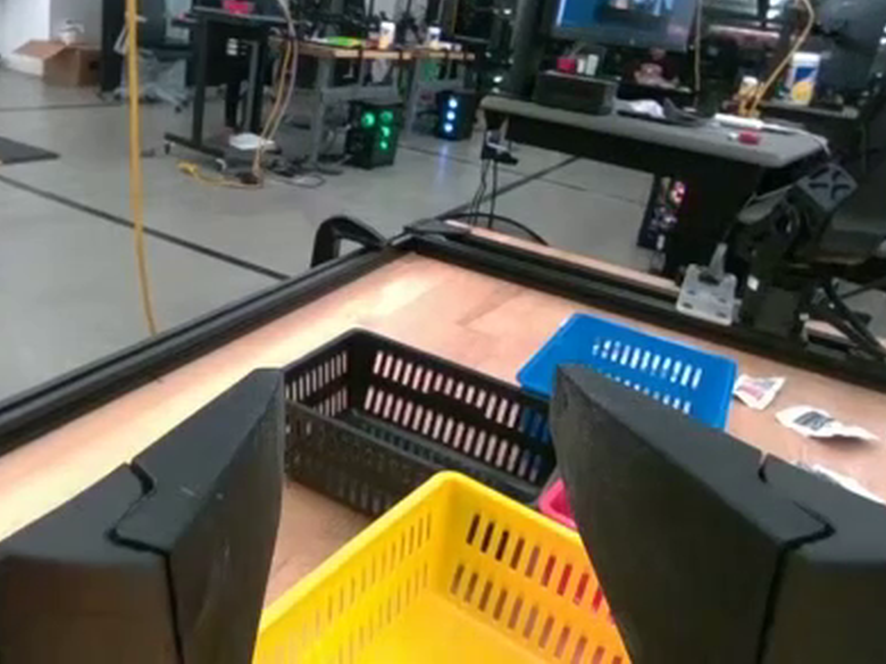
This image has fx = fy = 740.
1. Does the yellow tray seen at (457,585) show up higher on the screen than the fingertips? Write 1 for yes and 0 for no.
0
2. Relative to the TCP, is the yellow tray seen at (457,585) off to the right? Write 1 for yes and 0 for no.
1
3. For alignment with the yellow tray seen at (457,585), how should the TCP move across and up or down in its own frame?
1.5 inches right, then 7.4 inches down
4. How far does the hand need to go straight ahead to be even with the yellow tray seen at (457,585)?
6.2 inches
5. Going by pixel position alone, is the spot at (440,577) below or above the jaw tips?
below
